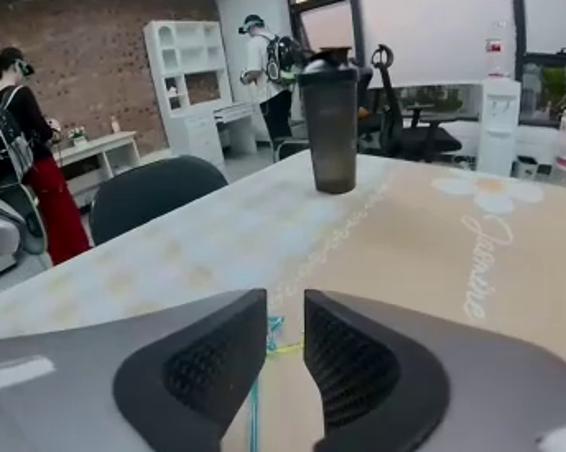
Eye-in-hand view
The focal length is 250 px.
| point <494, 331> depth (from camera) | 6.4 in |
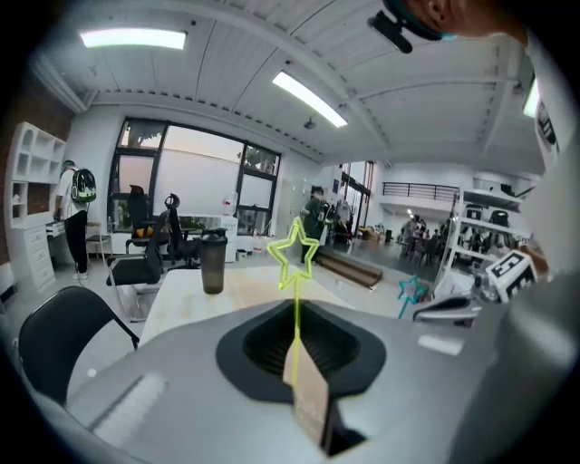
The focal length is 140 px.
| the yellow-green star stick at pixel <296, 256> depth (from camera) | 126.2 in |
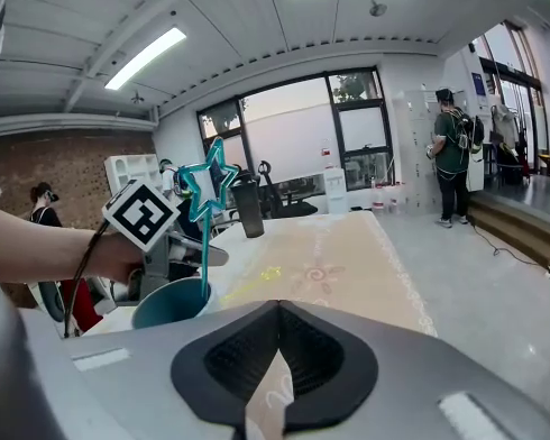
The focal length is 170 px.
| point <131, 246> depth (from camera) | 6.6 in |
